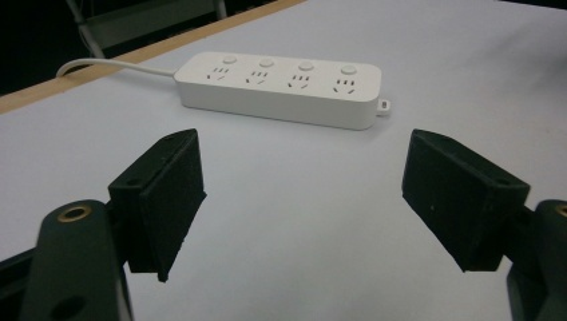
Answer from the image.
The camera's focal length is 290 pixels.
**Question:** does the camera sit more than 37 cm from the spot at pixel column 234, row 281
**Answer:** No.

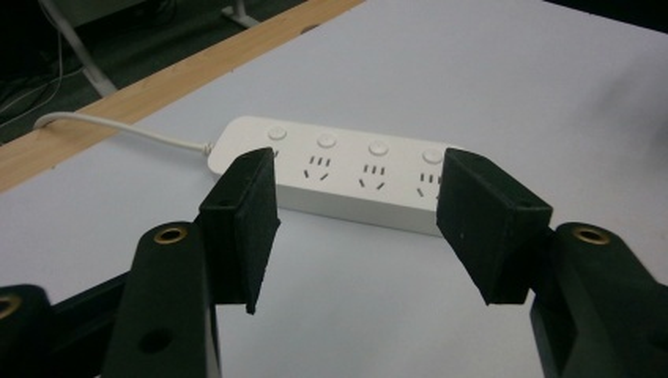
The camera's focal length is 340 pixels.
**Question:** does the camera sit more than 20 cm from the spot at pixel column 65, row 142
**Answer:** Yes.

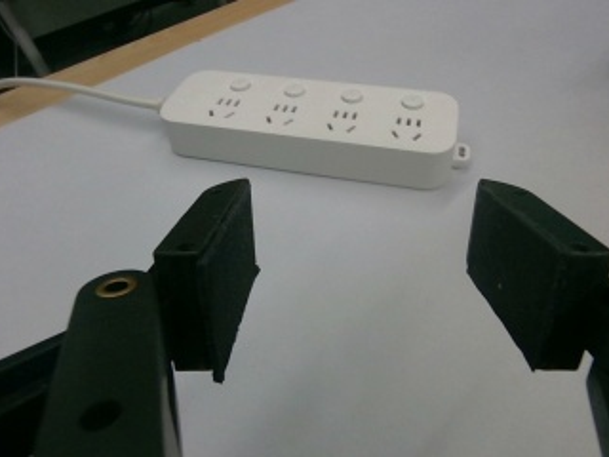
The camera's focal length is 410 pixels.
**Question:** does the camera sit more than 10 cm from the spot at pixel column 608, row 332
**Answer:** No.

